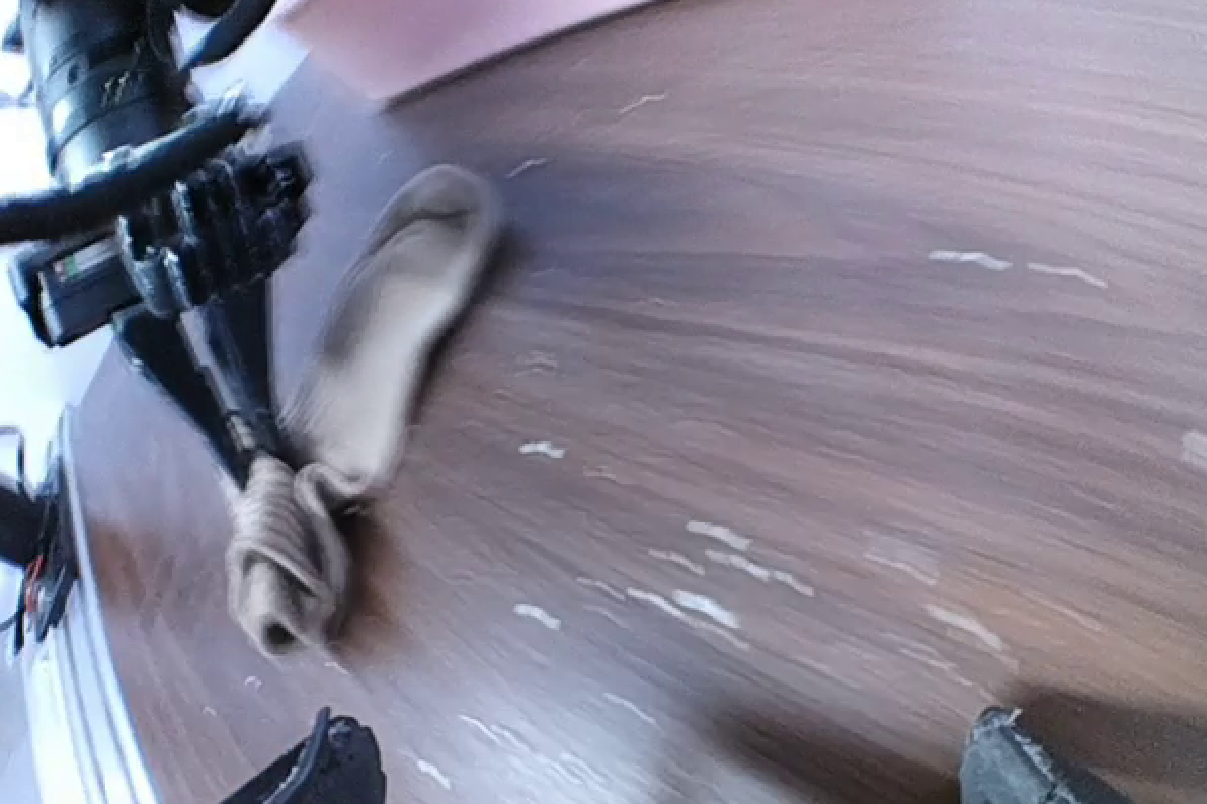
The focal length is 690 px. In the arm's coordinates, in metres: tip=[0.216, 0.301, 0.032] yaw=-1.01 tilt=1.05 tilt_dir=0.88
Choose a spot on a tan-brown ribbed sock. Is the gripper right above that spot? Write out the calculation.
Tan-brown ribbed sock: pixel (416, 278)
Going straight down, the gripper lands at: (742, 763)
Error right in the image ≈ -0.099 m
Error up in the image ≈ 0.146 m
Image right, in the arm's axes = (cos(yaw), sin(yaw)) = (cos(-1.01), sin(-1.01)) = (0.532, -0.847)
Image up, in the arm's axes = (-sin(yaw), cos(yaw)) = (0.847, 0.532)
Move = error right · image right + error up · image up = -0.099 · (0.532, -0.847) + 0.146 · (0.847, 0.532) = (0.071, 0.162) m
New position = tip + move = (0.216, 0.301) + (0.071, 0.162) = (0.287, 0.463) m
Distance to move = √(0.071² + 0.162²) = 0.177 m
Lined up (within 0.02 m)? 0.177 ≥ 0.02, so no
